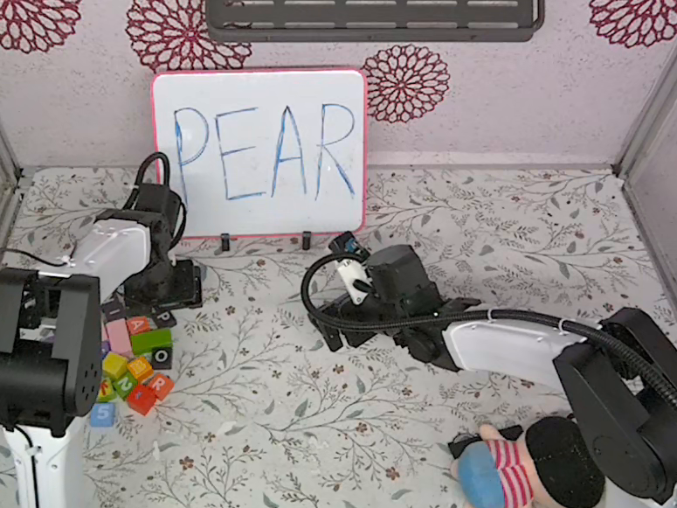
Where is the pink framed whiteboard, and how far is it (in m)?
(252, 154), 1.070 m
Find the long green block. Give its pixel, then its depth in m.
(143, 343), 0.995 m
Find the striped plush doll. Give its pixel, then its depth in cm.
(539, 471), 80.6 cm
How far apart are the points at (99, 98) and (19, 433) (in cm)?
71.6
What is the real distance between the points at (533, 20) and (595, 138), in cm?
39.2
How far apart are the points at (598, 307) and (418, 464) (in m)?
0.41
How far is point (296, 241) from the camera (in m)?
1.12
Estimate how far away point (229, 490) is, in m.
0.86
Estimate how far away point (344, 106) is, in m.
1.06
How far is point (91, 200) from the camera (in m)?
1.19
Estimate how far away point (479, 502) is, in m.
0.81
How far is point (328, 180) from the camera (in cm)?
108.9
